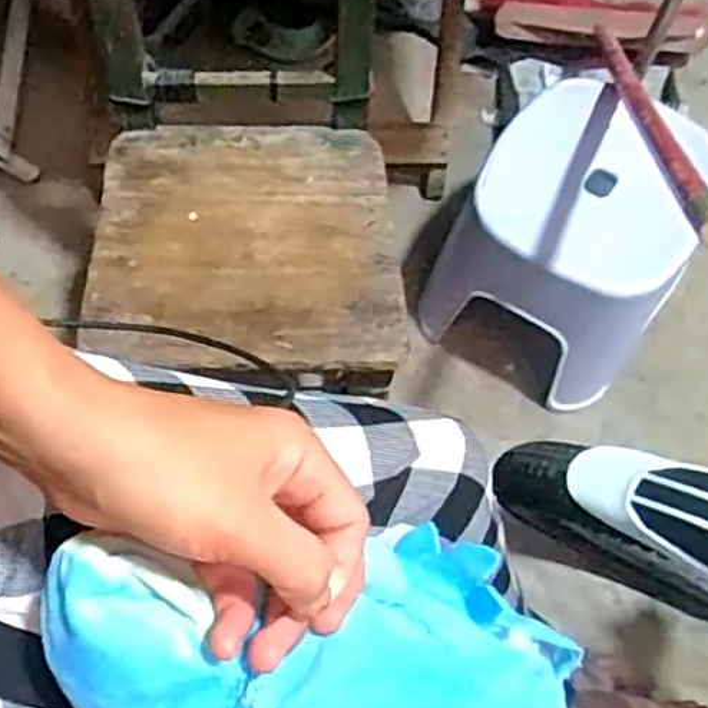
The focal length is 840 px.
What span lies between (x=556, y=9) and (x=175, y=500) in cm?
113.4

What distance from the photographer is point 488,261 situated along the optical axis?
0.93 m

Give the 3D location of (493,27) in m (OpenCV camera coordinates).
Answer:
(0.191, -0.450, 1.243)

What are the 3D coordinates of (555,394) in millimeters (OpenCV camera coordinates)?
(234, 50, 1007)

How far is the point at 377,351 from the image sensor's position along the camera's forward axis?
0.73 metres

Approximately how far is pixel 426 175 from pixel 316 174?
14.28 inches

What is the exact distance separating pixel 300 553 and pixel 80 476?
72mm

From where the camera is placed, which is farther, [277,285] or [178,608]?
[277,285]

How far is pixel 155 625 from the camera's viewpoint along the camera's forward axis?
0.28 m

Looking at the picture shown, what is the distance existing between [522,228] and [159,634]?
0.70m

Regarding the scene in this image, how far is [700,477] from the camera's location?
49.7cm

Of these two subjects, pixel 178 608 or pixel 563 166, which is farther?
pixel 563 166

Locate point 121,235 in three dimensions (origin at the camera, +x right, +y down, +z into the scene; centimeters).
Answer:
(-21.4, -10.8, 77.2)

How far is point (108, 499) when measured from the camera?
0.25 meters

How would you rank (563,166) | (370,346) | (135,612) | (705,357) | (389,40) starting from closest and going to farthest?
(135,612) < (370,346) < (563,166) < (705,357) < (389,40)

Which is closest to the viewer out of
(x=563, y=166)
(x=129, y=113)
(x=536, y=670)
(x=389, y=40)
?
(x=536, y=670)

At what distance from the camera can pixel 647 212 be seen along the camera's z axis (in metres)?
0.89

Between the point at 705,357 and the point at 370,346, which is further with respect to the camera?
the point at 705,357

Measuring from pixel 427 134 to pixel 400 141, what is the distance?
0.04m

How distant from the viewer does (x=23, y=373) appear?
25.1 centimetres

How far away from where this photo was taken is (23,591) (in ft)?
1.15

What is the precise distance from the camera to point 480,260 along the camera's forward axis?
93.4 cm

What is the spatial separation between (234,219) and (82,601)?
544mm
